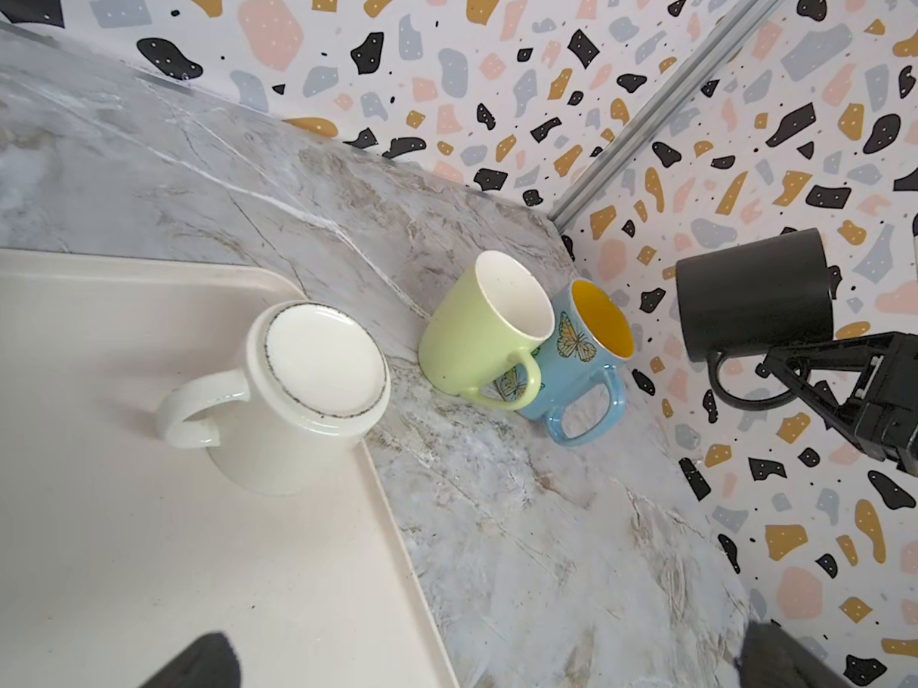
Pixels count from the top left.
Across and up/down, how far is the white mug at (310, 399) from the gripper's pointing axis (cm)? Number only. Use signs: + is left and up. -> (+9.2, -4.1)
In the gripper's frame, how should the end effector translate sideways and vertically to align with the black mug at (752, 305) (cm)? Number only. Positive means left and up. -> (-18.1, -3.6)
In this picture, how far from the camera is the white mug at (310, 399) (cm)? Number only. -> 25.6
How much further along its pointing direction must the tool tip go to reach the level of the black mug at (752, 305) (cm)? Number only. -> 27.2
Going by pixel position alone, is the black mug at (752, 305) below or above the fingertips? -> above
